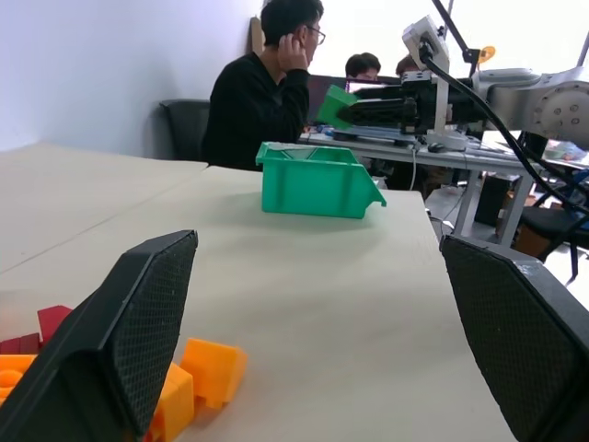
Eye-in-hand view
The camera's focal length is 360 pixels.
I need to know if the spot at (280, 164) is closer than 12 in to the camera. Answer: Nope.
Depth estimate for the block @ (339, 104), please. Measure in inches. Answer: 16 in.
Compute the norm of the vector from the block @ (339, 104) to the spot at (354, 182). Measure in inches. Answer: 4 in.
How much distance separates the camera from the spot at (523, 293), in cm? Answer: 7 cm.
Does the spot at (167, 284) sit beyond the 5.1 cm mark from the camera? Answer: Yep.
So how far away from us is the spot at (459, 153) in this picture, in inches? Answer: 43 in.
